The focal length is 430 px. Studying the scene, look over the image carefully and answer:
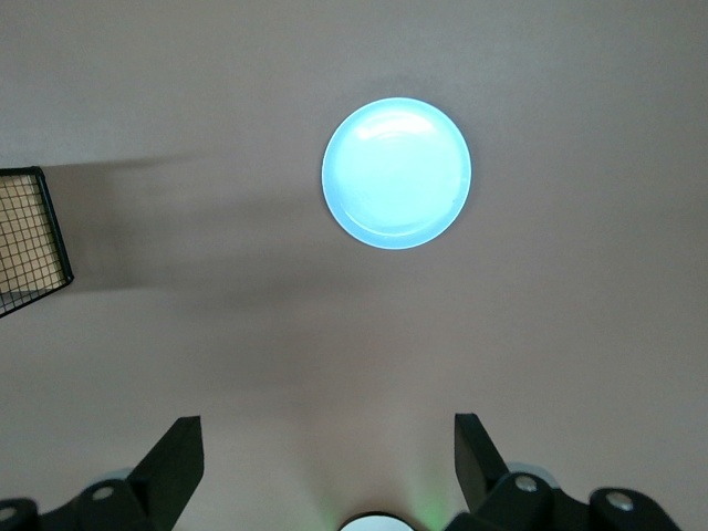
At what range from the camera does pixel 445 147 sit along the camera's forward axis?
535 mm

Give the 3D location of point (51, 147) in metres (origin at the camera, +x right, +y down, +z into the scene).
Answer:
(-0.390, -0.153, 0.542)

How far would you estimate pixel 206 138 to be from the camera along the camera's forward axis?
538mm

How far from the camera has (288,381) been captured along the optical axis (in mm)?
634

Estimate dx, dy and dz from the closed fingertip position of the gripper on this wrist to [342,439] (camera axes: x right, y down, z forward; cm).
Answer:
(-1.1, 20.8, 49.8)

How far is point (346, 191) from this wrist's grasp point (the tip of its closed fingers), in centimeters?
42.0

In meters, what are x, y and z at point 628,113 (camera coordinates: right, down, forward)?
(0.337, -0.190, 0.524)

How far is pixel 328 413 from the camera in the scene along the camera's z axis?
25.54 inches

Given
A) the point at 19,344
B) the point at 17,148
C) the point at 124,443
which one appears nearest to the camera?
the point at 17,148

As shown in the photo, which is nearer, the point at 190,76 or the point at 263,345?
the point at 190,76

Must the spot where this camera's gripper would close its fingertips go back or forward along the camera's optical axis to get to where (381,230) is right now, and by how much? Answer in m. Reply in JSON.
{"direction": "forward", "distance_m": 0.404}

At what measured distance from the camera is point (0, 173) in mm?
492

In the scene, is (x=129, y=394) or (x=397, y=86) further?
(x=129, y=394)

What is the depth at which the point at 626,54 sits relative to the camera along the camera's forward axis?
0.506m

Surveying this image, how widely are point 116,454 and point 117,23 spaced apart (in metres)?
0.618

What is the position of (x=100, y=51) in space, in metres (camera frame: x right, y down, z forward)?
(-0.309, -0.260, 0.510)

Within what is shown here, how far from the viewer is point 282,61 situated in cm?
51.2

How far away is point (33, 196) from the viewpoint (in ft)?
1.767

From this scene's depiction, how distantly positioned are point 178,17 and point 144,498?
0.548 meters

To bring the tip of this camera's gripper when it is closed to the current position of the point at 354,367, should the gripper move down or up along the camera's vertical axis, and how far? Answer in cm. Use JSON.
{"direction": "down", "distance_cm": 8.7}

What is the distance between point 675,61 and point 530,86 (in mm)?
172

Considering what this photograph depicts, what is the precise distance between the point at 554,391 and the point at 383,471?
0.293m

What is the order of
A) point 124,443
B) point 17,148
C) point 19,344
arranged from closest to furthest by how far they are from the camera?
point 17,148, point 19,344, point 124,443

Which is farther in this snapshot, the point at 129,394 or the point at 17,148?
the point at 129,394

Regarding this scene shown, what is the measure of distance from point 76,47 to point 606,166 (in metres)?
0.670

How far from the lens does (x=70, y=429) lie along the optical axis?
2.170 ft

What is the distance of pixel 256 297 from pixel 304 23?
1.153ft
